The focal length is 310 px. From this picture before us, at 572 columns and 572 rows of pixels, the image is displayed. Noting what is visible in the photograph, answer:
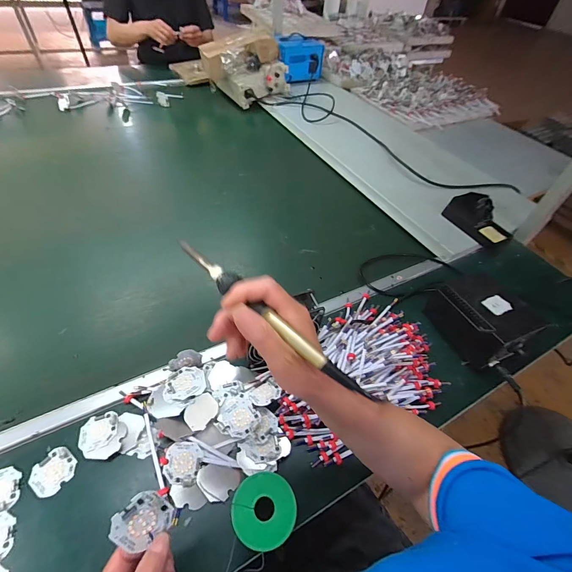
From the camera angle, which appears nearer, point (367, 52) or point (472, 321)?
point (472, 321)

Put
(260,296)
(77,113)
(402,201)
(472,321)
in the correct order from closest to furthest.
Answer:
(260,296) < (472,321) < (402,201) < (77,113)

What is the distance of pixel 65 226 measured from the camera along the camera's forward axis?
79.5cm

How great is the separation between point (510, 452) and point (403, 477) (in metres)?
1.143

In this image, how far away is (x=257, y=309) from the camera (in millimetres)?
258

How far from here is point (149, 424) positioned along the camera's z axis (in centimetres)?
42.4

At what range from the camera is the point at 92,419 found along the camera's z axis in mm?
427

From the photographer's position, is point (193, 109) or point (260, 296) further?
point (193, 109)

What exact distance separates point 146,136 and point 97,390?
41.96 inches

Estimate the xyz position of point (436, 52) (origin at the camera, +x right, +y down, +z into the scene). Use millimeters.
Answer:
(924, -1429, 1876)

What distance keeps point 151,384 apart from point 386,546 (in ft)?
1.443

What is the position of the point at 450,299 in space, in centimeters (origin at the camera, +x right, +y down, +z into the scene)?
(29.1, 2.4, 54.2)

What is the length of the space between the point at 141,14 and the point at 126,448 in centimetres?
203.8

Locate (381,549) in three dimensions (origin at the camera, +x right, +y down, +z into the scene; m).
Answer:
(0.146, 0.403, 0.468)

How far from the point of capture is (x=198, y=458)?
15.70 inches

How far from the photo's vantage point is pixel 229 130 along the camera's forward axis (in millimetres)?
1277

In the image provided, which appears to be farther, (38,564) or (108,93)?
(108,93)

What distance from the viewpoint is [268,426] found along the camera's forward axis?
0.429 metres

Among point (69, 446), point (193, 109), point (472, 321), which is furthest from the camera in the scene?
point (193, 109)

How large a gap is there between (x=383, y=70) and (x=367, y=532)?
1.768 metres

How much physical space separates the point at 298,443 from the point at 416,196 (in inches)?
28.46

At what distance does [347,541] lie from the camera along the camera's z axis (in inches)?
18.50

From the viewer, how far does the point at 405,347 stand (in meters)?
0.512
